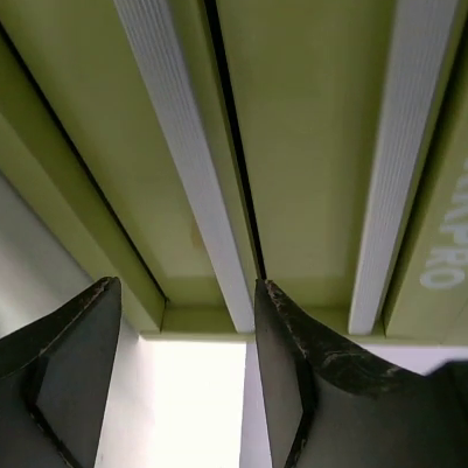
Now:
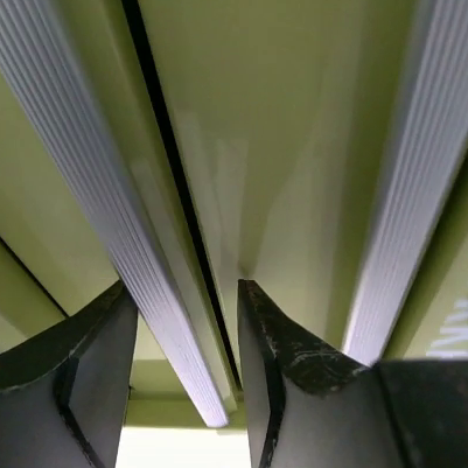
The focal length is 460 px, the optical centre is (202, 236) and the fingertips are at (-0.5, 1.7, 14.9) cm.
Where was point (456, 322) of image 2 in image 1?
[467, 187]
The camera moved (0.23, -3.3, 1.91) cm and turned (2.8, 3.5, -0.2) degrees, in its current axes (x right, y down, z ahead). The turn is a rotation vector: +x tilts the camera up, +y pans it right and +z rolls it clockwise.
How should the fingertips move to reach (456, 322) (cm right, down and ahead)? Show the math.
Same point in image 1: (467, 187)
Lens distortion: small
Corrected for the turn = (467, 187) rotated by (-2.8, -3.5, 0.2) degrees = (430, 212)
Disparity in y = 212 - 322 = -110 px
Pixels from centre = 212 - 236 = -24 px
Depth = (focal length × move down - pixels from centre × move ahead) / disparity = (460 × (-3.3) - (-24) × 1.91) / (-110) = (-1518 - (-45.84)) / (-110) = -1472.16 / (-110) = 13.4 cm
Right of the camera = (x - centre x) × depth / focal length = (456 - 202) × 13.4 / 460 = 7.4 cm
Down from the camera = (y - centre y) × depth / focal length = (322 - 236) × 13.4 / 460 = 2.5 cm
From the fingertips = (right, down, depth) - fingertips = (7.4, 2.5, 13.4) - (-0.5, 1.7, 14.9) = (7.9, 0.8, -1.5) cm
Between the fingers? no
